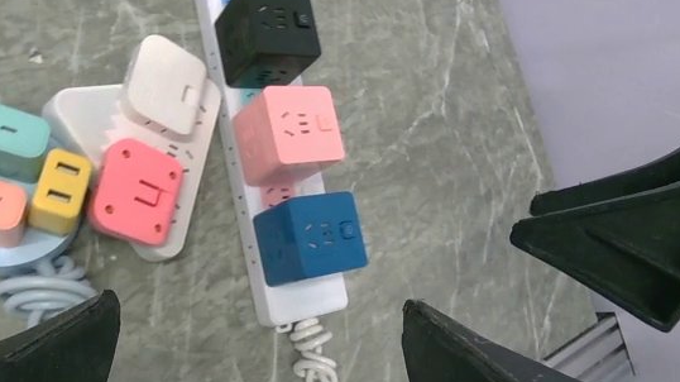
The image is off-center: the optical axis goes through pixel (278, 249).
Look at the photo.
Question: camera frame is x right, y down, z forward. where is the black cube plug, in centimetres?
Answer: (-0.8, -15.5, 36.3)

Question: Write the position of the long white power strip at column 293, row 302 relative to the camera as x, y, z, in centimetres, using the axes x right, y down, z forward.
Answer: (1.2, 4.3, 40.6)

